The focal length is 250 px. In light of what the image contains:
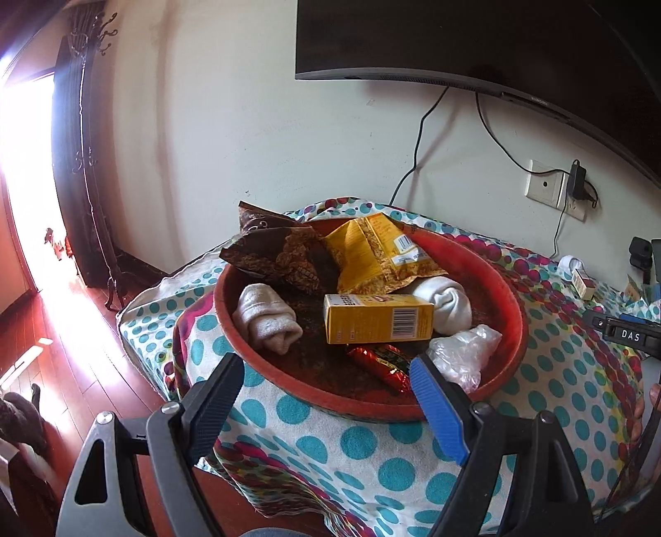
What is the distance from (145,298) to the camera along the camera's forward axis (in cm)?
48.4

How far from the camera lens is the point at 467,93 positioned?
1.154 feet

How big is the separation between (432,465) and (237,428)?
0.552ft

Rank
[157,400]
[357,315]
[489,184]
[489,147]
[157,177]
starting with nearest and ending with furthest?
1. [357,315]
2. [489,147]
3. [489,184]
4. [157,400]
5. [157,177]

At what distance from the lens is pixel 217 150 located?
703mm

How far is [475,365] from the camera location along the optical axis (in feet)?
0.521

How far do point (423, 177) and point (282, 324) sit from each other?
47.7 centimetres

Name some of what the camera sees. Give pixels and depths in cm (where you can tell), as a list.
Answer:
- yellow box [378,319]: 19.0 cm
- yellow snack bag [374,254]: 27.8 cm
- TV [474,41]
- round red basin [518,326]: 19.2 cm
- brown bag [274,247]: 24.7 cm
- red wrapper [381,365]: 18.0 cm

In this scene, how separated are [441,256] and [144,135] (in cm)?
134.4

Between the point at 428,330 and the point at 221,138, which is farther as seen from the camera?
the point at 221,138

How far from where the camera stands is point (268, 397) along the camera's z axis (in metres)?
0.174

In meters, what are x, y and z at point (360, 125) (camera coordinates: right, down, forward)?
(0.079, -0.366, 0.496)

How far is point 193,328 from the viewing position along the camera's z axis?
23.0 centimetres

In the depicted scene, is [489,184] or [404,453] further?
[489,184]

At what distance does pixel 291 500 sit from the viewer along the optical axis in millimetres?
327

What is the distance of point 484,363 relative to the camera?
0.161 m

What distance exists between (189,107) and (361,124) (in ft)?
2.183

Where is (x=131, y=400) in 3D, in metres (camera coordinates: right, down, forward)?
(-0.763, 0.449, 0.699)
